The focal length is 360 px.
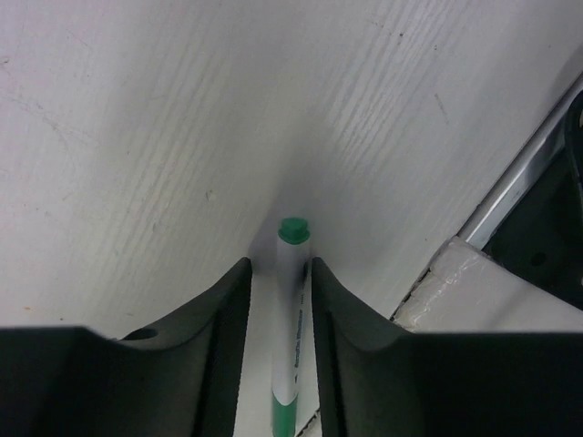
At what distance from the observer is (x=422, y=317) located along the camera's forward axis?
159 mm

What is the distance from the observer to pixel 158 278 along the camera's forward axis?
15.5 cm

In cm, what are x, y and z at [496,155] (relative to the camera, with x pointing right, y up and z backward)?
(7.6, 2.5, -13.4)

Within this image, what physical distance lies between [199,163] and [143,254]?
4.8 centimetres

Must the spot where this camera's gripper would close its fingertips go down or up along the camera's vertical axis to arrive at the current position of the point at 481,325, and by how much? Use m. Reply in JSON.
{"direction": "down", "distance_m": 0.023}

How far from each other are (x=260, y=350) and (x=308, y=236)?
6.6 cm

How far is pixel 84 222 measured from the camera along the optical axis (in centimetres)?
14.4

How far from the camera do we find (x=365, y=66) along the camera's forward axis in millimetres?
123

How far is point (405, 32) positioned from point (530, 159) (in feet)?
0.220

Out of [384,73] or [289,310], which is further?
[289,310]

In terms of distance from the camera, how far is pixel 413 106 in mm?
128

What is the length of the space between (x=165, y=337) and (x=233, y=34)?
0.099m

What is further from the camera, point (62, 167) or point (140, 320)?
point (140, 320)

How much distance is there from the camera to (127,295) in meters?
0.158

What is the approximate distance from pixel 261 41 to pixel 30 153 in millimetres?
97

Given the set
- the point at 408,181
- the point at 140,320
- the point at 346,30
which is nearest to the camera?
the point at 346,30

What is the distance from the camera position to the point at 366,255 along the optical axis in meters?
0.151

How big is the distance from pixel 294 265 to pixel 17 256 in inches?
4.67

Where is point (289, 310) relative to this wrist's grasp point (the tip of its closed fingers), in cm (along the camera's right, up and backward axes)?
(0.5, -1.4, -0.4)

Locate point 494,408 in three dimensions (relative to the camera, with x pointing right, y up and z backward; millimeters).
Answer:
(17, -16, -30)

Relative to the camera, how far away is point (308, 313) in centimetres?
15.8

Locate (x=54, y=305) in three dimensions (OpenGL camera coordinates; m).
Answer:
(-0.110, -0.038, -0.160)

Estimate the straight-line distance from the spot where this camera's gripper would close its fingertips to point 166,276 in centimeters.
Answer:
4.9

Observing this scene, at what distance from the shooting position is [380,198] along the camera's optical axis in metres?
0.141

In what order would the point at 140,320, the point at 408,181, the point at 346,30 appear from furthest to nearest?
the point at 140,320 > the point at 408,181 > the point at 346,30

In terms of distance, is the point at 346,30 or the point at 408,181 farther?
the point at 408,181

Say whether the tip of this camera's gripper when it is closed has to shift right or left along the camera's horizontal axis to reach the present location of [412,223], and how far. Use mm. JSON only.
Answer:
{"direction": "right", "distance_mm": 55}
